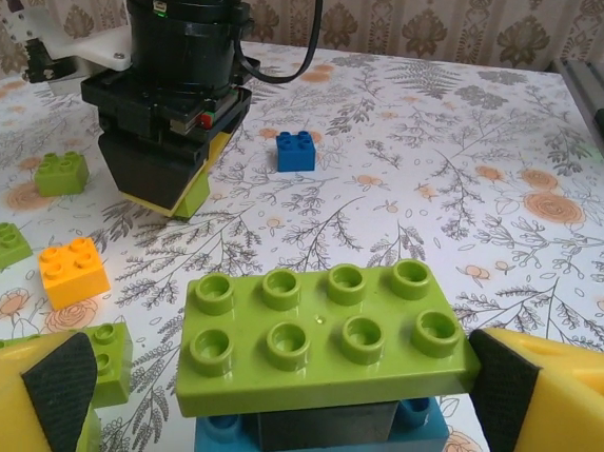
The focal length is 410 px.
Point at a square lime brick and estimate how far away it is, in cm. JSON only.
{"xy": [61, 175], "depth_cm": 31.5}
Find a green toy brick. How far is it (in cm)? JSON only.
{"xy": [345, 335], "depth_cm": 8.6}
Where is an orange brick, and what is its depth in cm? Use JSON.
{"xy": [71, 268], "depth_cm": 23.1}
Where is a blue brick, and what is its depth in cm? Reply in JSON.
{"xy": [295, 151], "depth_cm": 34.1}
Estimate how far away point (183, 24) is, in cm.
19.6
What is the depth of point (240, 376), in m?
0.084
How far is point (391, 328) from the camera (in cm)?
9.3
